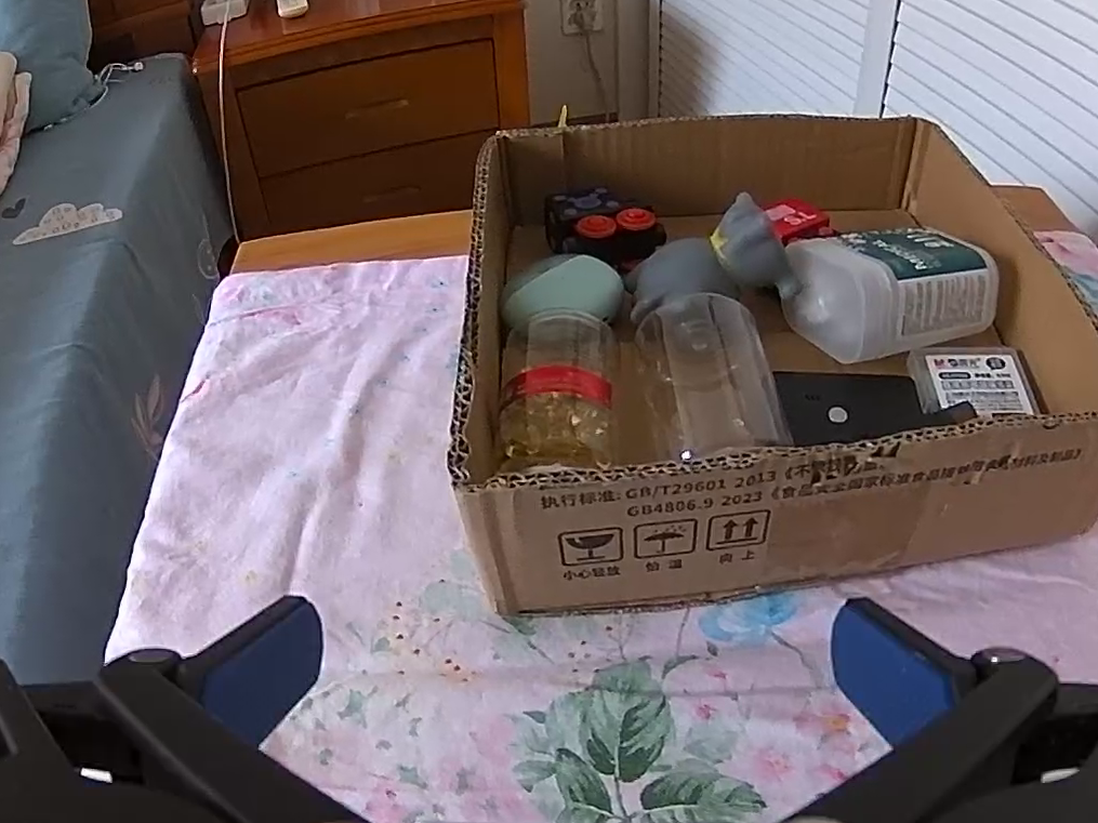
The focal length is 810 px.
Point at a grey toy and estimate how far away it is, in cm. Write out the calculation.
Pixel: (738, 256)
Edge pixels: (638, 267), (780, 241)
Size in the image = √((780 − 638)² + (267 − 241)²) = 144 px
Actual size ≈ 6.3 cm
Depth = focal length × actual size / size in the image = 810 × 6.3 / 144 = 35.4 cm
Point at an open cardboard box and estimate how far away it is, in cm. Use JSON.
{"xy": [803, 522], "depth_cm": 25.7}
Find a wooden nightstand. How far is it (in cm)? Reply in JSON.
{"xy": [369, 100], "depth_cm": 105.0}
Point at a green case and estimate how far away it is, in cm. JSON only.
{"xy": [560, 289], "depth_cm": 36.0}
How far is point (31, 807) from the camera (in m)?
0.06
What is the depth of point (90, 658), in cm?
43.8
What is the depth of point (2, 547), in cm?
41.8
